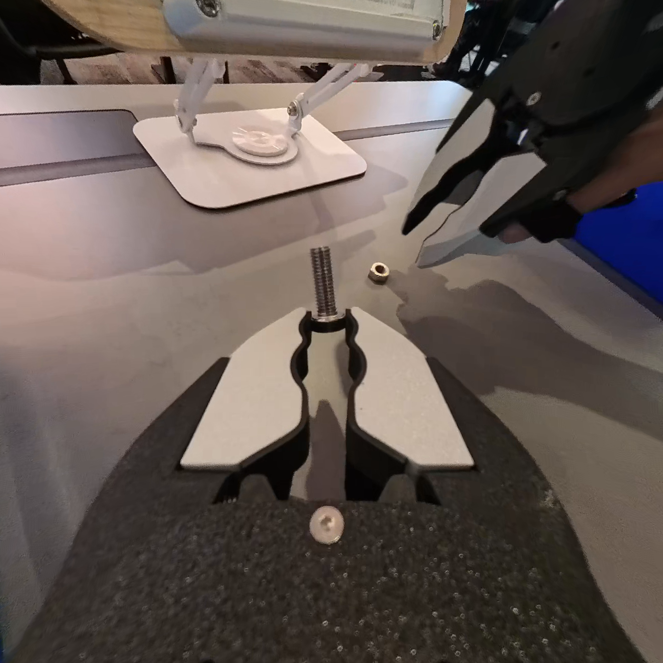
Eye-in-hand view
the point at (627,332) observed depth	27.6cm
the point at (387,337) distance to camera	10.5cm
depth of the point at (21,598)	11.1cm
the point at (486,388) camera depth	20.8cm
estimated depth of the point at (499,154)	17.8cm
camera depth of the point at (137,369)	16.7cm
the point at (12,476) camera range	13.0cm
